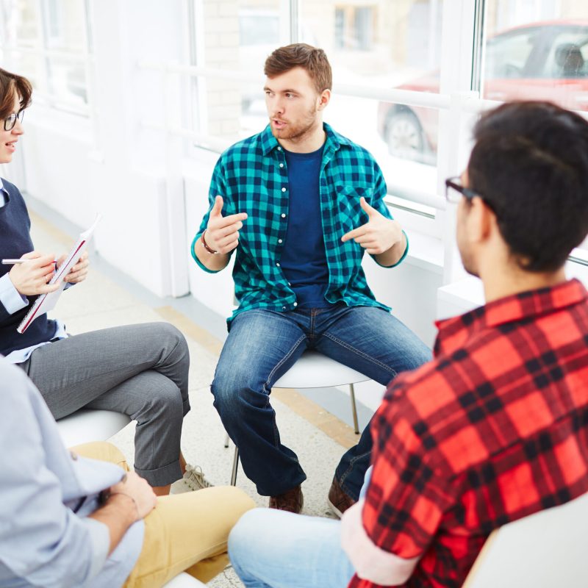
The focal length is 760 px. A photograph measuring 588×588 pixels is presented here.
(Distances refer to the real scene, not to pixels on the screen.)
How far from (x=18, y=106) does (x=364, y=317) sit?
991 mm

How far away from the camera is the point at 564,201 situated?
0.82 meters

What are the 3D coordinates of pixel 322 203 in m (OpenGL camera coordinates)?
(0.08, 0.24, -2.05)

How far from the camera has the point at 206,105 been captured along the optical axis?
3748 mm

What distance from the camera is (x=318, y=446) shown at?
235 centimetres

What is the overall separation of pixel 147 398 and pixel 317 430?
837 millimetres

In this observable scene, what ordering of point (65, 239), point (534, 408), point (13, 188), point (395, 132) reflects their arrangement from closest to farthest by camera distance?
1. point (534, 408)
2. point (13, 188)
3. point (395, 132)
4. point (65, 239)

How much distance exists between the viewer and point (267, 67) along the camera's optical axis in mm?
2031

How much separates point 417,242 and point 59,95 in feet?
13.6

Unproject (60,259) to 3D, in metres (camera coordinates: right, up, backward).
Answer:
(-0.55, 0.08, -1.79)

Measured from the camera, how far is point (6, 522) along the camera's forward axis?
92cm

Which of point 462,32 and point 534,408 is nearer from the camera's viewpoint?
point 534,408

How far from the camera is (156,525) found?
3.90 feet

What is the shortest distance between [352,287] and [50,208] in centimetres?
379

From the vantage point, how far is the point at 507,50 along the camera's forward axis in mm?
2395

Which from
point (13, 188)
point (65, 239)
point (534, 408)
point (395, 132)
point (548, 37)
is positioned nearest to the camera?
point (534, 408)

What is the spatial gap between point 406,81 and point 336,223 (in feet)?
6.05

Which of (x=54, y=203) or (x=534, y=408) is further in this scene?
(x=54, y=203)

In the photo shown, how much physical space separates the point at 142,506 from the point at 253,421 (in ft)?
2.08

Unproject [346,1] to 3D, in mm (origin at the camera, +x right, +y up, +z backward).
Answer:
(290, 1611, -4203)

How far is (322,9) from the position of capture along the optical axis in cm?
356

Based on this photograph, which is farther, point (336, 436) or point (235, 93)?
point (235, 93)

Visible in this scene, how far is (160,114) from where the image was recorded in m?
3.65
